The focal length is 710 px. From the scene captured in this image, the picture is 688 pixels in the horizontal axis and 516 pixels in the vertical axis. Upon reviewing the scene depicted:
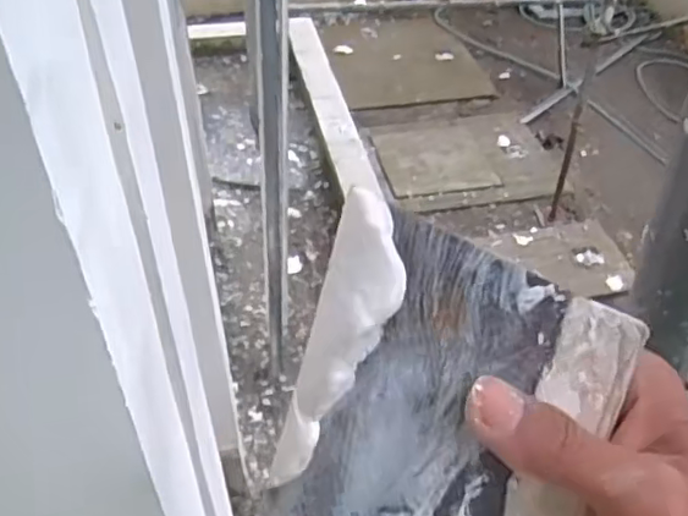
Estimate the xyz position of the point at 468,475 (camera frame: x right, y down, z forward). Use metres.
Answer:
(0.038, 0.066, 0.219)

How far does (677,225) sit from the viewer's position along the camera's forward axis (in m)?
0.30

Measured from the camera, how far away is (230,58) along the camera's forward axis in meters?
2.76

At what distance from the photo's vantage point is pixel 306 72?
2.52m

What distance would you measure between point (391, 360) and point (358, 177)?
1935 millimetres

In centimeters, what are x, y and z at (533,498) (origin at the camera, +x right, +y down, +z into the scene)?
(5.9, 7.4, 22.1)

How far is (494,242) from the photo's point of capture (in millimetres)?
2698

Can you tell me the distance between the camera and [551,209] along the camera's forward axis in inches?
108.91

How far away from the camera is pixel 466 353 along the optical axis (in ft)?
0.70

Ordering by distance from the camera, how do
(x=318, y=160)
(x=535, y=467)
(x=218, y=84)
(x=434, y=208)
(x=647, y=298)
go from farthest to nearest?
1. (x=434, y=208)
2. (x=218, y=84)
3. (x=318, y=160)
4. (x=647, y=298)
5. (x=535, y=467)

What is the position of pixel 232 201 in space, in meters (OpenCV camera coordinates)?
(-0.331, -0.172, 2.180)

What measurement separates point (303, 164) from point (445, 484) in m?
2.13

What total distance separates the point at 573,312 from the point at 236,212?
1.99 meters

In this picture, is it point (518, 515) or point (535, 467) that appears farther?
point (518, 515)

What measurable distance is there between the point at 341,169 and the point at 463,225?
2.717 feet

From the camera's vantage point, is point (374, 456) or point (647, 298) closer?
point (374, 456)

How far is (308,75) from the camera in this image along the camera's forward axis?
2510 mm

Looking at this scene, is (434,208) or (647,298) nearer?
(647,298)

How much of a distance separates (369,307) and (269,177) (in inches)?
53.24

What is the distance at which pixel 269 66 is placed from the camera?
4.563ft

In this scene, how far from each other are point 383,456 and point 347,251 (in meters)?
0.06

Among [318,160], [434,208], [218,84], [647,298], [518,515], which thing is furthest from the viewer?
[434,208]

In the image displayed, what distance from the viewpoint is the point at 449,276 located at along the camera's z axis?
0.21 meters
